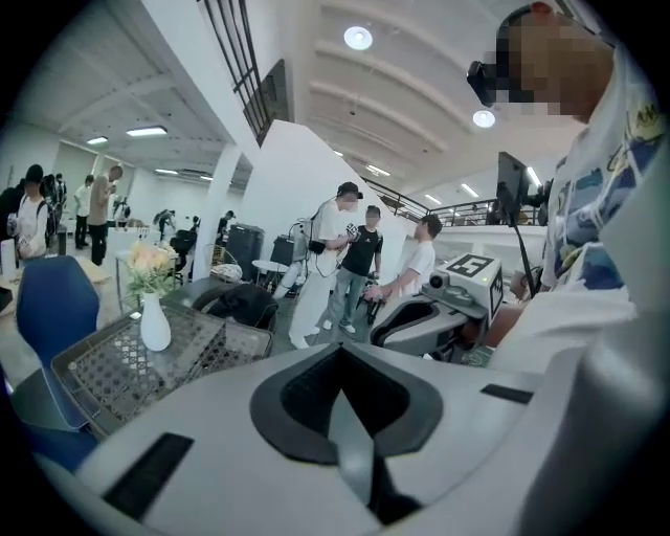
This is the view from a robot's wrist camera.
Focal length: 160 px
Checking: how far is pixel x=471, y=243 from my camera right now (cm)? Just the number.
367

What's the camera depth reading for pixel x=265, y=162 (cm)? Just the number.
287

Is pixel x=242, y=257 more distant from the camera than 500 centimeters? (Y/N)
N

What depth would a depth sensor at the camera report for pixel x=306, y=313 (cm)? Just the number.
142

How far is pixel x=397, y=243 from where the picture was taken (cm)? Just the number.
378

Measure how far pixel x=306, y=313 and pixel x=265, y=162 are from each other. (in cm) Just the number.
329

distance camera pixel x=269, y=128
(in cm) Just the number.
278

